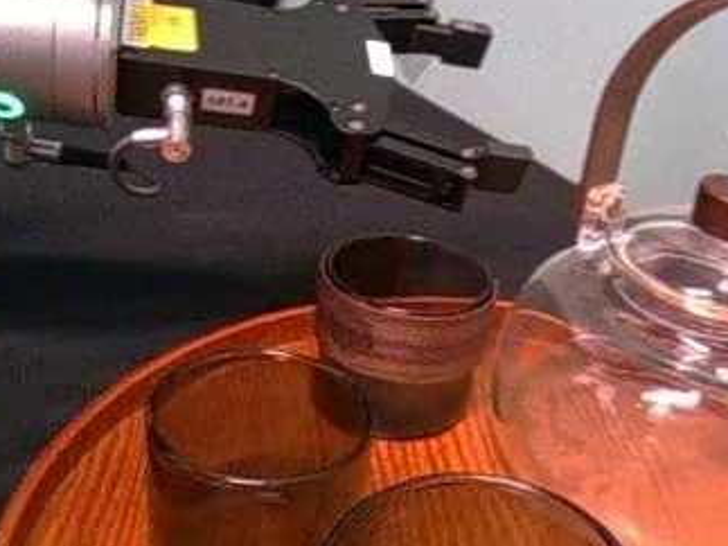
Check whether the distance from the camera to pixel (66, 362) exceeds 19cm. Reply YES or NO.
YES
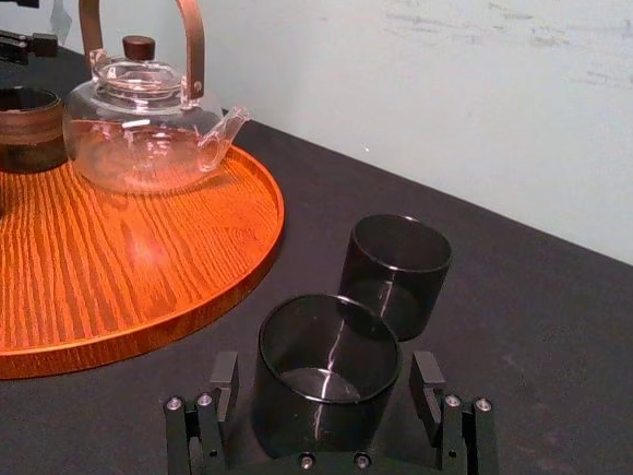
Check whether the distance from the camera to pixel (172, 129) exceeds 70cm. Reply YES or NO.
NO
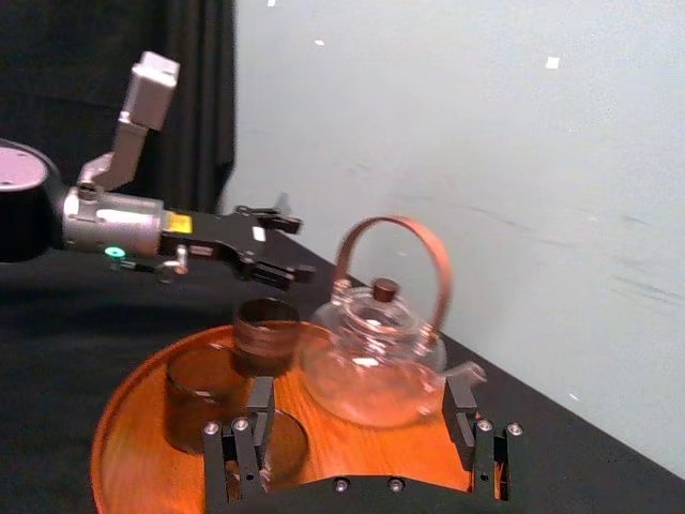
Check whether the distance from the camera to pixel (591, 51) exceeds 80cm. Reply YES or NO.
NO
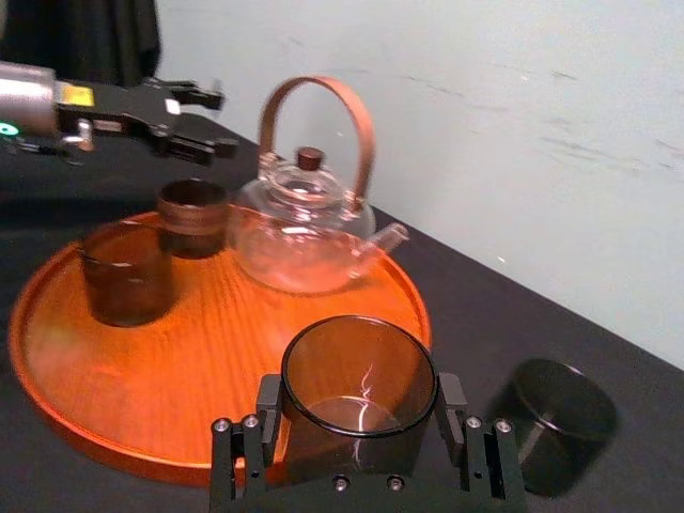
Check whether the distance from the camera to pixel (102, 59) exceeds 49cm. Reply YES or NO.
YES
